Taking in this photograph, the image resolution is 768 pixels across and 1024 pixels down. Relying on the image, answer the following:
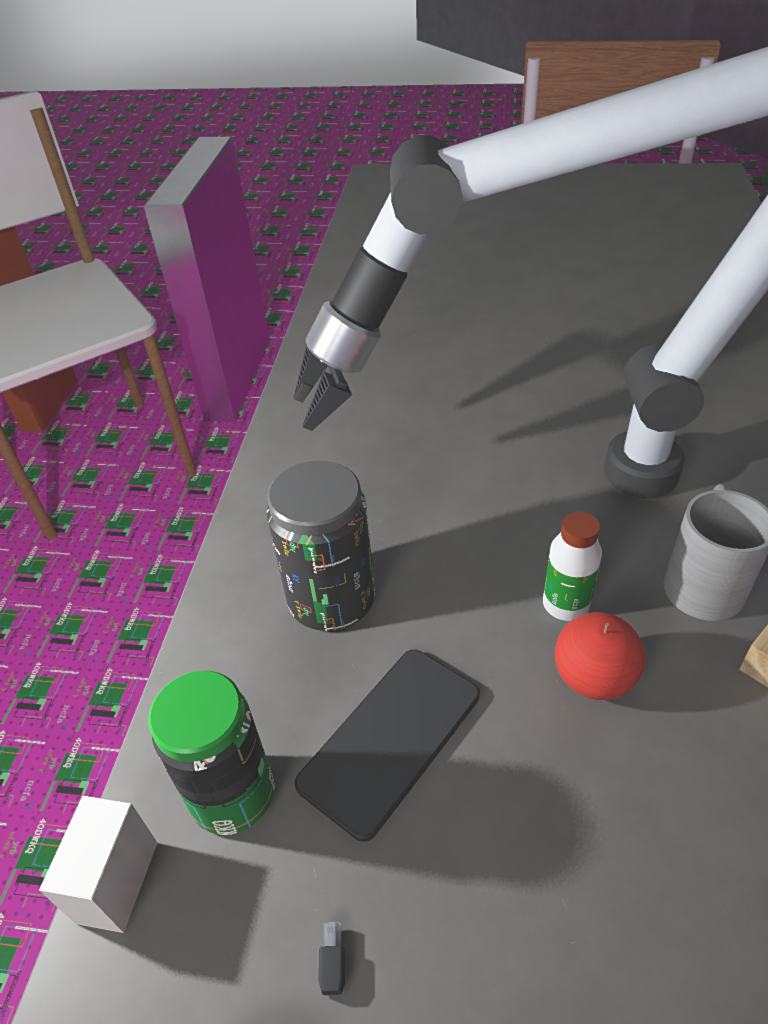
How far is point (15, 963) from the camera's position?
4.052 ft

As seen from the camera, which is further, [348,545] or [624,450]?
[624,450]

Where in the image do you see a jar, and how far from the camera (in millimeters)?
(322, 544), 610 millimeters

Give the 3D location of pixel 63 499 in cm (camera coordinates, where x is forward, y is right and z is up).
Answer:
(200.4, -84.0, 3.3)

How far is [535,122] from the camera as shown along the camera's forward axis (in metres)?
0.605

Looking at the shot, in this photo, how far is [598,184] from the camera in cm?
133.8

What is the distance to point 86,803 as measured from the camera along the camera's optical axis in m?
0.524

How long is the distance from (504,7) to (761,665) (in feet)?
14.828

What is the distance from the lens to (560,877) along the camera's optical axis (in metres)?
0.539

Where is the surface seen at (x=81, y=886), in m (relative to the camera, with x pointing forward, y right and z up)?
(0.485, -0.192, -0.238)

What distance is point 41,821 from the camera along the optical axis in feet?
4.588

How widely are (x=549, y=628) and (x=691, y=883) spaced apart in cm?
22.8

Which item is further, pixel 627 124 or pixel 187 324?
pixel 187 324

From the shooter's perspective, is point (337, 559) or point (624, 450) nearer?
point (337, 559)

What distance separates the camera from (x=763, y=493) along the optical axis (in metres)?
0.791

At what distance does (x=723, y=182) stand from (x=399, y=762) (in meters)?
1.195

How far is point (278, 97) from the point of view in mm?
4188

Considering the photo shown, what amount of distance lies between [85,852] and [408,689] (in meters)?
0.269

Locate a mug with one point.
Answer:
[710,566]
